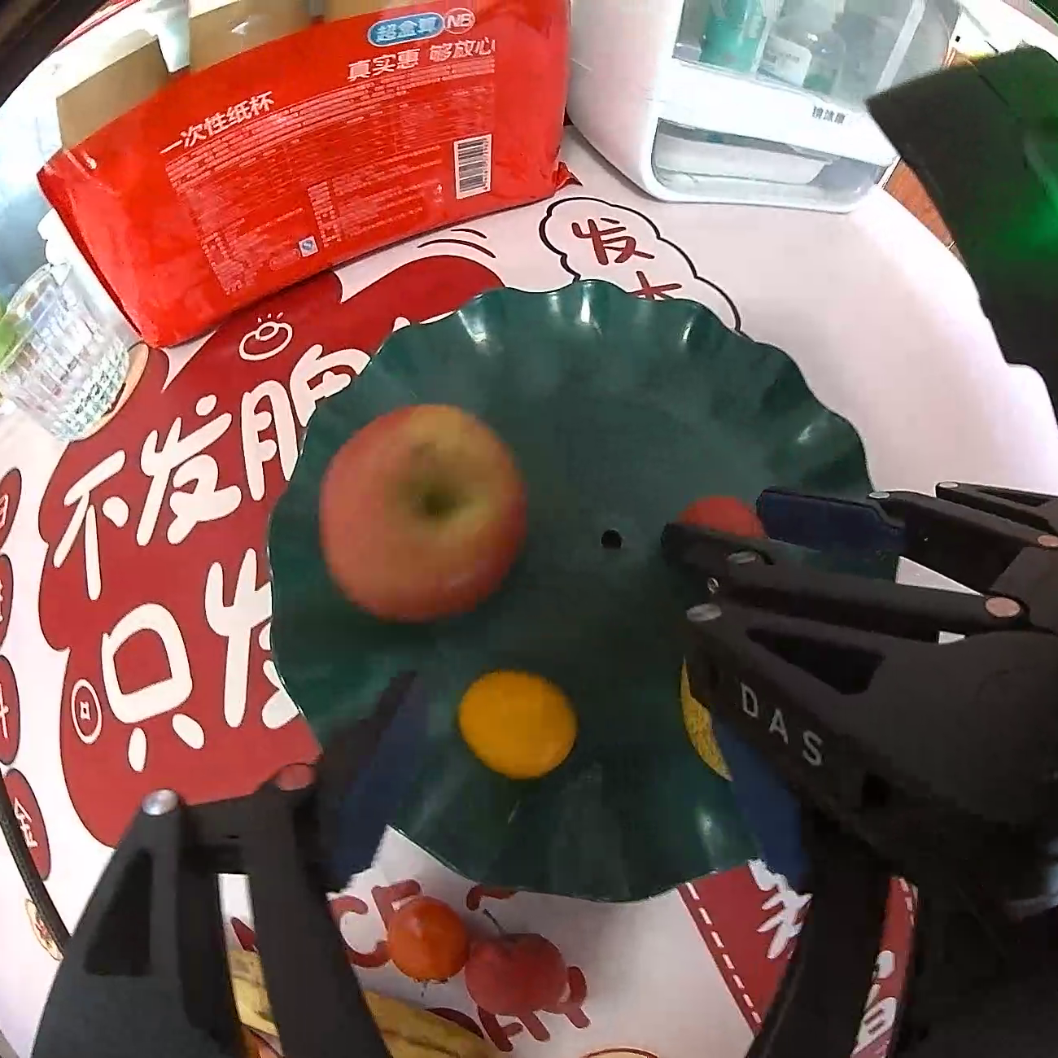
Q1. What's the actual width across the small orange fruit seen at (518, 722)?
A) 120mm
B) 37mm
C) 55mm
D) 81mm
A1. B

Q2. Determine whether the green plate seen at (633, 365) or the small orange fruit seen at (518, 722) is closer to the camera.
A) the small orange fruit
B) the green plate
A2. A

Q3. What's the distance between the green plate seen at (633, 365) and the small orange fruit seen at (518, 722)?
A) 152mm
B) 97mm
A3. A

